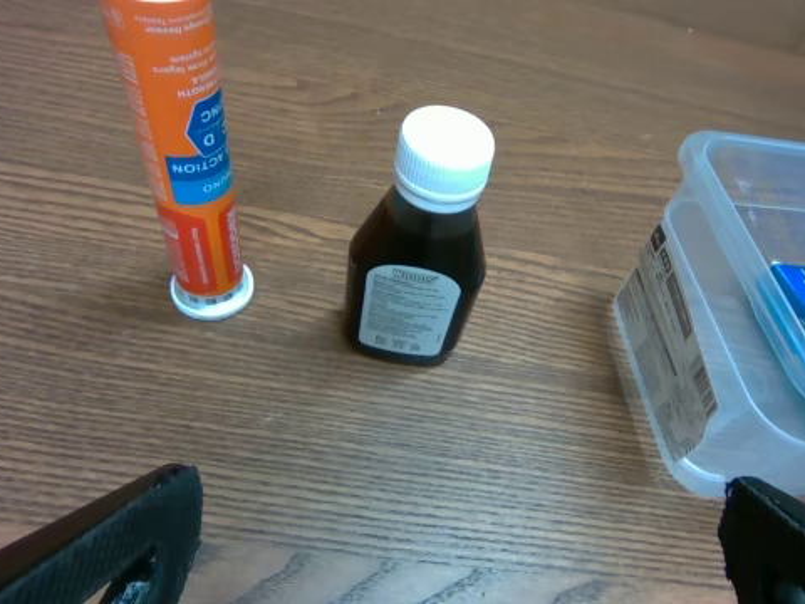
**Can you tell me whether the container seen at (753, 411) or the white cap seen at (445, 153) is farther from the gripper's fingertips?**
the container

**Horizontally in the frame, is the hand to the right or left of the orange tube seen at (161, 32)?**
right

**For the white cap seen at (445, 153) to reach the orange tube seen at (161, 32), which vertical direction in the image does it need to move?**
up

**After the gripper moves 0.2 metres in its pointing direction, are the fingertips beyond the point level with the orange tube seen at (161, 32)? (yes/no)**
yes

